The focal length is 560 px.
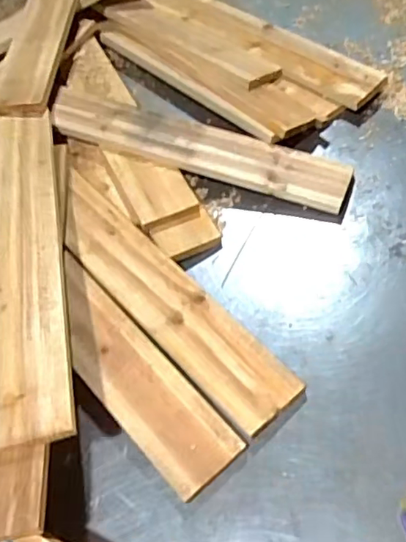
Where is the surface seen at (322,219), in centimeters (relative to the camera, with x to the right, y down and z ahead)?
(15.8, -6.7, 72.0)

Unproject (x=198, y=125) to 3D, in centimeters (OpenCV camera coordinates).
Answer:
(-0.3, -20.8, 80.1)

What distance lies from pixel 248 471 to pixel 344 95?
0.548m

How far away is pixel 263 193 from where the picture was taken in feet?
2.441

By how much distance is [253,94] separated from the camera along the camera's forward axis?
813 millimetres

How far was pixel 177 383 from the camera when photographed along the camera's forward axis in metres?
0.608

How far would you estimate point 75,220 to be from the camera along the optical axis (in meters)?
0.717

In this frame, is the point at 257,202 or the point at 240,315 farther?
the point at 257,202

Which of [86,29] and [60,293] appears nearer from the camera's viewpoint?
[60,293]

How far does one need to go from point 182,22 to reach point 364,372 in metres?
0.675

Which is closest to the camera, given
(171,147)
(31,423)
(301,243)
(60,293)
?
(31,423)

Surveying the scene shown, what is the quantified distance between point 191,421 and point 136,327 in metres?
0.124

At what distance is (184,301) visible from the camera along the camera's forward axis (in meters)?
0.658

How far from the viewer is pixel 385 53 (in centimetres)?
87.4

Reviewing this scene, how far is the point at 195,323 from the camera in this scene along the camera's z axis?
640 millimetres

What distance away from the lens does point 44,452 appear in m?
0.523

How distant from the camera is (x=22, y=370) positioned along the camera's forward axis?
1.848ft

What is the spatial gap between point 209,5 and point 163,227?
50.1 centimetres

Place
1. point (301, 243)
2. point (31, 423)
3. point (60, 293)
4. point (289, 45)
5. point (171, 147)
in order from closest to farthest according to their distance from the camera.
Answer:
point (31, 423)
point (60, 293)
point (301, 243)
point (171, 147)
point (289, 45)

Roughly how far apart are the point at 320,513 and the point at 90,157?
21.59 inches

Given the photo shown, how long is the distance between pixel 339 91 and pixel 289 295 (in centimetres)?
34.9

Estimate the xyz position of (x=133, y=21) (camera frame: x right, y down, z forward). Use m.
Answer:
(-0.114, -0.423, 0.964)

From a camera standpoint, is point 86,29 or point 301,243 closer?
point 301,243
